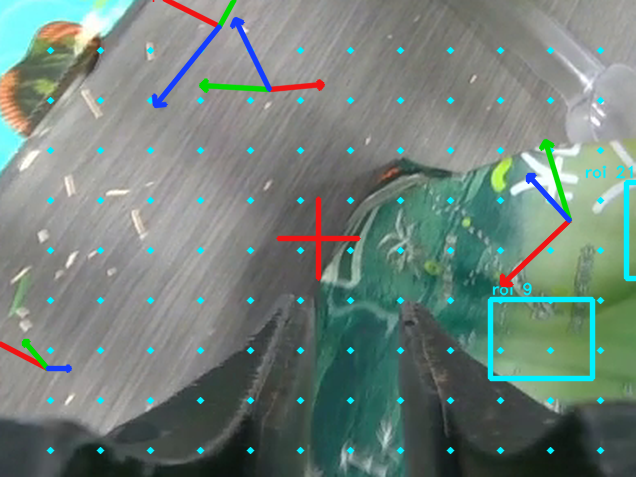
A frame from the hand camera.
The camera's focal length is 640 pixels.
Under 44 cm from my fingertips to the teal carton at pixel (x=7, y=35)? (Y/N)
Y
